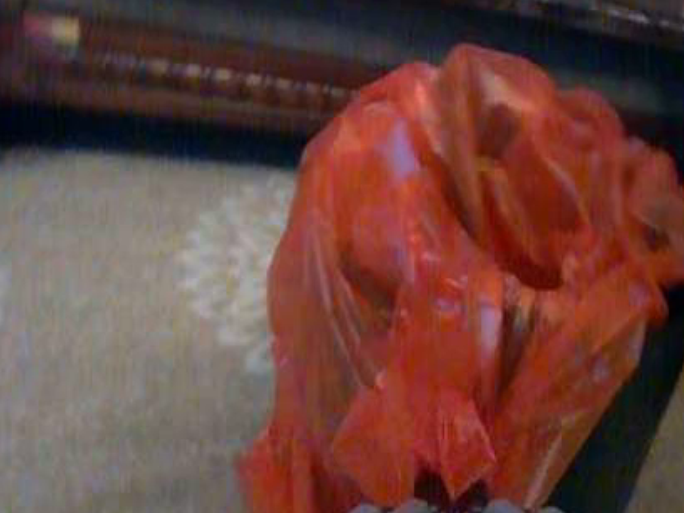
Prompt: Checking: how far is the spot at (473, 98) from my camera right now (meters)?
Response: 0.287 meters

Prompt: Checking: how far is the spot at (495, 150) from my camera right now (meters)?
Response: 0.281 meters

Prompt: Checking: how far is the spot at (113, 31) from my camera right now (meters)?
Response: 0.751 meters

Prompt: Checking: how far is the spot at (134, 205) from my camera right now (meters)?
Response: 0.783 meters

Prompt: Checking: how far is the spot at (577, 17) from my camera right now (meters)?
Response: 0.754 meters

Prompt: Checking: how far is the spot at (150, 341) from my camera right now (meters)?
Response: 0.593 meters

